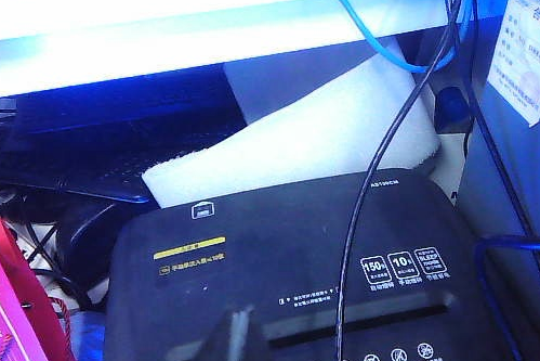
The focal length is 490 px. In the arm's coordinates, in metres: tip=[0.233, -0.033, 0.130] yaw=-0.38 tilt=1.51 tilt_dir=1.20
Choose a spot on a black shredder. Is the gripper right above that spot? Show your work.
Black shredder: at (300, 298)
Where the gripper would land: below the picture
Gap right in the picture ≈ 0.001 m
Gap up in the picture ≈ 0.194 m
Picture right, in the arm's axes = (cos(yaw), sin(yaw)) = (cos(-0.38), sin(-0.38)) = (0.929, -0.371)
Picture up, in the arm's axes = (-sin(yaw), cos(yaw)) = (0.371, 0.929)
Move = gap right × picture right + gap up × picture up = 0.001 × (0.929, -0.371) + 0.194 × (0.371, 0.929) = (0.073, 0.180) m
Goal = tip + move = (0.233, -0.033) + (0.073, 0.180) = (0.306, 0.147) m
Length of the move = √(0.073² + 0.180²) = 0.194 m
Lined up (within 0.02 m)? 0.194 ≥ 0.02, so no
